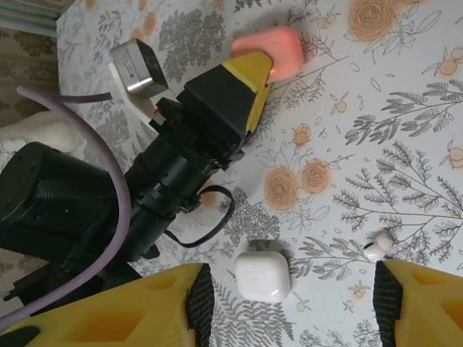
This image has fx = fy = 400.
Which direction and how far sideways to align the fingertips with the closed white case at (263, 274), in cm? Return JSON. Count right as positive.
=> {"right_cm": -2.2}
